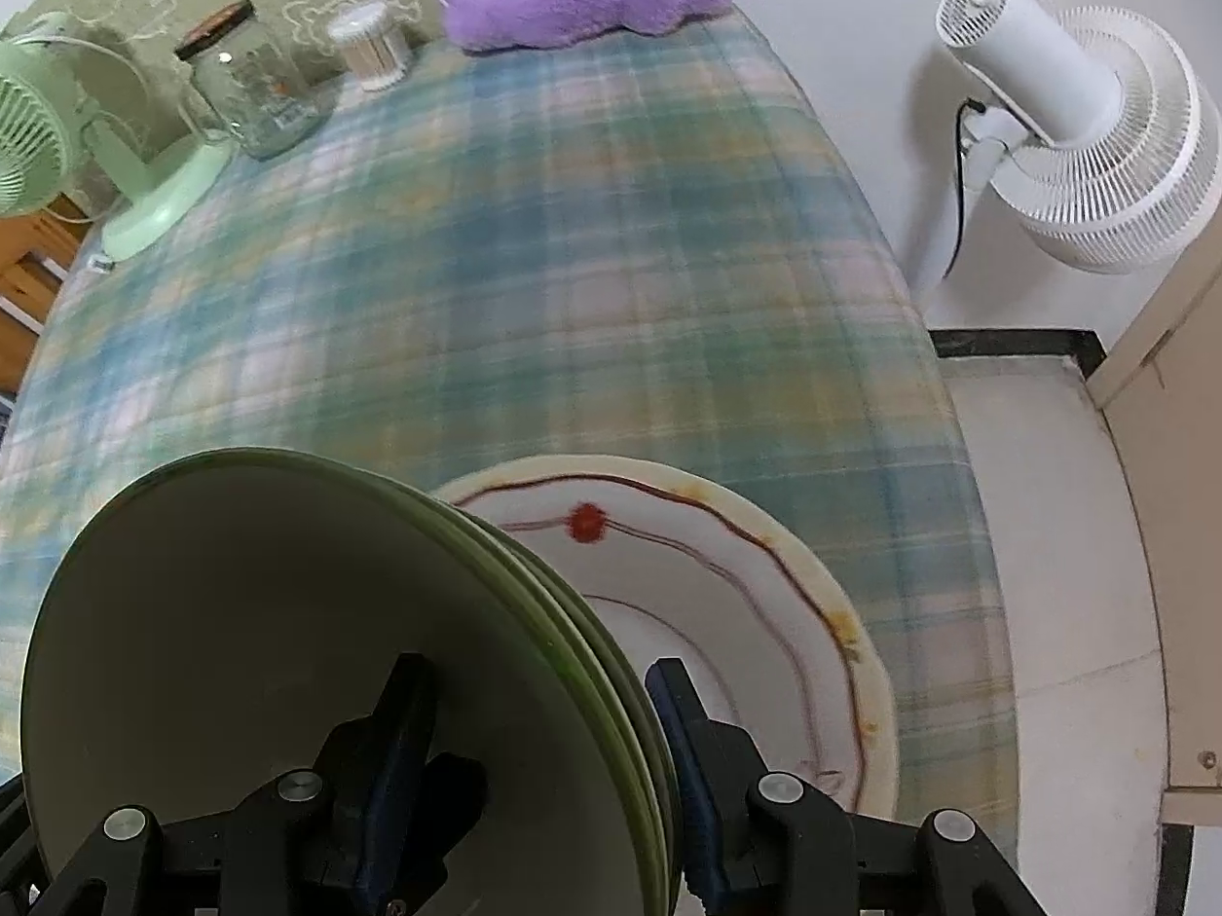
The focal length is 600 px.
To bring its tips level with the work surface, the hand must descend 90 millimeters.
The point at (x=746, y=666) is 39 millimeters above the work surface.
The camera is 220 millimeters above the work surface.
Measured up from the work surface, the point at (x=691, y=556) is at 48 millimeters.
